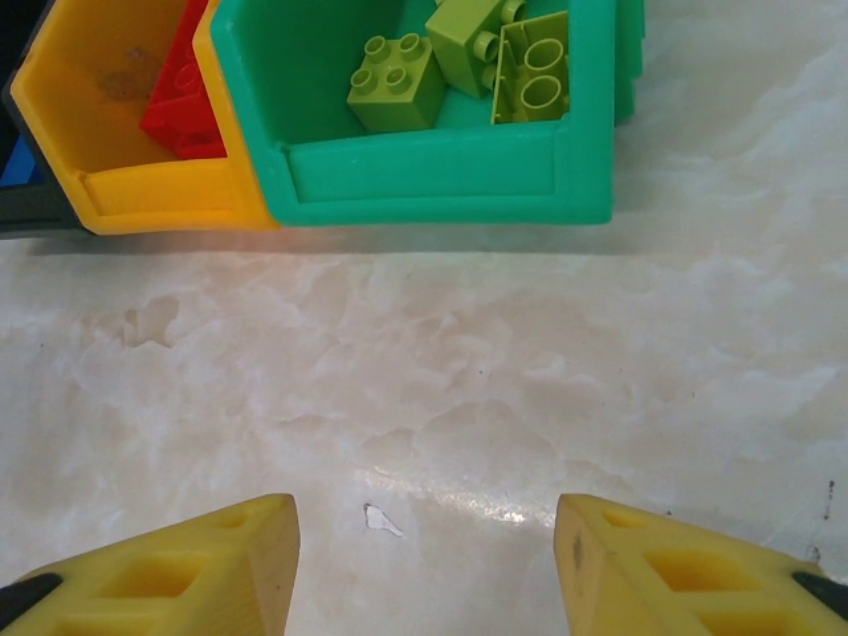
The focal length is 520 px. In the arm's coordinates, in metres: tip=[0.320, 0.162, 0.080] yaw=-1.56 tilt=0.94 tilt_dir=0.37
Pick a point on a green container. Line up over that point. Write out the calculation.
Green container: at (289, 53)
Where the gripper would land: (531, 530)
Offset right in the image ~ -0.054 m
Offset up in the image ~ 0.154 m
Image right, in the arm's axes = (cos(yaw), sin(yaw)) = (cos(-1.56), sin(-1.56)) = (0.011, -1.000)
Image up, in the arm's axes = (-sin(yaw), cos(yaw)) = (1.000, 0.011)
Move = offset right * image right + offset up * image up = -0.054 * (0.011, -1.000) + 0.154 * (1.000, 0.011) = (0.153, 0.056) m
New position = tip + move = (0.320, 0.162) + (0.153, 0.056) = (0.473, 0.218) m
Length of the move = sqrt(0.153**2 + 0.056**2) = 0.163 m
Lined up already (within 0.02 m)? 0.163 >= 0.02, so no
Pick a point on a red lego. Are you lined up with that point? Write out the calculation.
Red lego: at (178, 119)
Where the gripper would land: (531, 530)
Offset right in the image ~ -0.128 m
Offset up in the image ~ 0.167 m
Image right, in the arm's axes = (cos(yaw), sin(yaw)) = (cos(-1.56), sin(-1.56)) = (0.011, -1.000)
Image up, in the arm's axes = (-sin(yaw), cos(yaw)) = (1.000, 0.011)
Move = offset right * image right + offset up * image up = -0.128 * (0.011, -1.000) + 0.167 * (1.000, 0.011) = (0.166, 0.130) m
New position = tip + move = (0.320, 0.162) + (0.166, 0.130) = (0.486, 0.292) m
Length of the move = sqrt(0.166**2 + 0.130**2) = 0.211 m
Lined up (within 0.02 m)? 0.211 >= 0.02, so no
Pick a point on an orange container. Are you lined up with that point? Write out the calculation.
Orange container: at (84, 82)
Where the gripper would land: (531, 530)
Offset right in the image ~ -0.172 m
Offset up in the image ~ 0.192 m
Image right, in the arm's axes = (cos(yaw), sin(yaw)) = (cos(-1.56), sin(-1.56)) = (0.011, -1.000)
Image up, in the arm's axes = (-sin(yaw), cos(yaw)) = (1.000, 0.011)
Move = offset right * image right + offset up * image up = -0.172 * (0.011, -1.000) + 0.192 * (1.000, 0.011) = (0.190, 0.174) m
New position = tip + move = (0.320, 0.162) + (0.190, 0.174) = (0.510, 0.336) m
Length of the move = sqrt(0.190**2 + 0.174**2) = 0.258 m
Lined up (within 0.02 m)? 0.258 >= 0.02, so no
